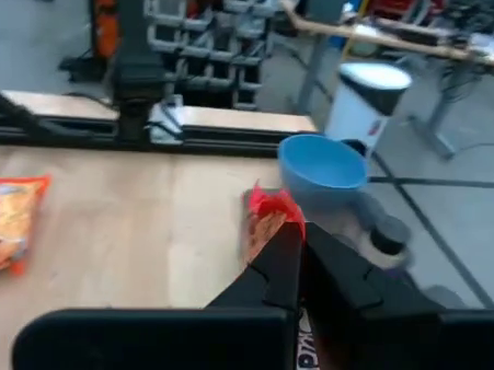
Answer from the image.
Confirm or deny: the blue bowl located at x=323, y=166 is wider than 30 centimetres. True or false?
false
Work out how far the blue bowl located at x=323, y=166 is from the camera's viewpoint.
Approximately 62.4 centimetres.
